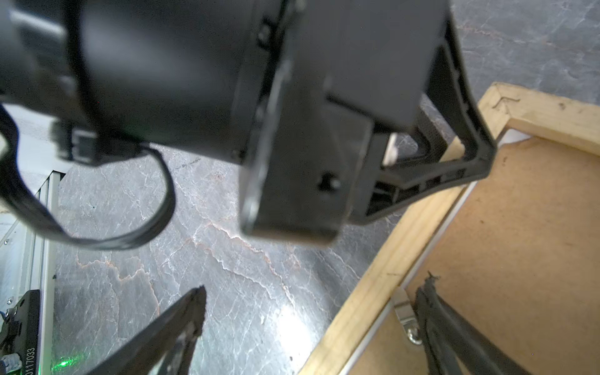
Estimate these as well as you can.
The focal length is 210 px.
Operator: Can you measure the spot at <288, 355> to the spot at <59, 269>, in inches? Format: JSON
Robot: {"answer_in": 14.2}
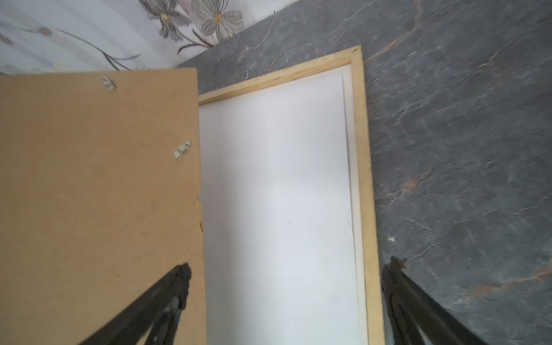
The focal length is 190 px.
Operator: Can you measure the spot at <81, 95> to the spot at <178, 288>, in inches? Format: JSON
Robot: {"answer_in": 10.1}
